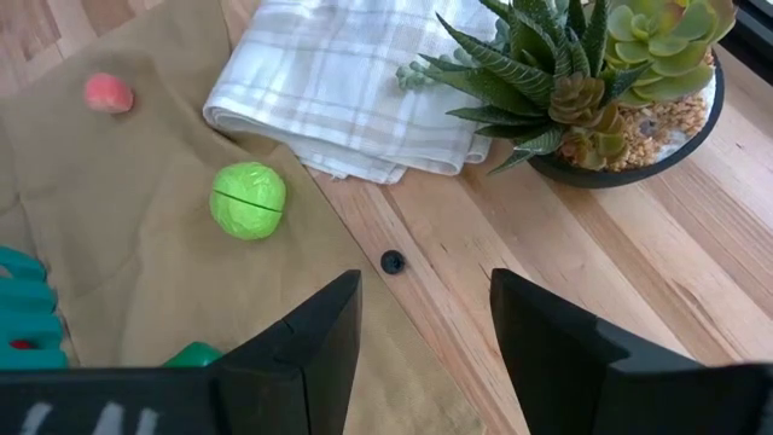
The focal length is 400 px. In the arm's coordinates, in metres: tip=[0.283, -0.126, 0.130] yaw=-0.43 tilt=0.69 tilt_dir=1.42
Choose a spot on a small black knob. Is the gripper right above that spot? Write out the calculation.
Small black knob: pixel (391, 261)
Going straight down, the gripper lands at: (461, 316)
Error right in the image ≈ -0.042 m
Error up in the image ≈ 0.034 m
Image right, in the arm's axes = (cos(yaw), sin(yaw)) = (cos(-0.43), sin(-0.43)) = (0.909, -0.417)
Image up, in the arm's axes = (-sin(yaw), cos(yaw)) = (0.417, 0.909)
Move = error right × image right + error up × image up = -0.042 × (0.909, -0.417) + 0.034 × (0.417, 0.909) = (-0.024, 0.048) m
Target = tip + move = (0.283, -0.126) + (-0.024, 0.048) = (0.259, -0.078) m
Distance to move = √((-0.024)² + 0.048²) = 0.054 m
Lined up (within 0.02 m)? 0.054 ≥ 0.02, so no
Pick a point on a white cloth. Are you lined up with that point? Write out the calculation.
White cloth: pixel (350, 98)
Going straight down, the gripper lands at: (461, 316)
Error right in the image ≈ -0.066 m
Error up in the image ≈ 0.145 m
Image right, in the arm's axes = (cos(yaw), sin(yaw)) = (cos(-0.43), sin(-0.43)) = (0.909, -0.417)
Image up, in the arm's axes = (-sin(yaw), cos(yaw)) = (0.417, 0.909)
Move = error right × image right + error up × image up = -0.066 × (0.909, -0.417) + 0.145 × (0.417, 0.909) = (0.000, 0.159) m
Target = tip + move = (0.283, -0.126) + (0.000, 0.159) = (0.283, 0.033) m
Distance to move = √(0.000² + 0.159²) = 0.159 m
Lined up (within 0.02 m)? 0.159 ≥ 0.02, so no
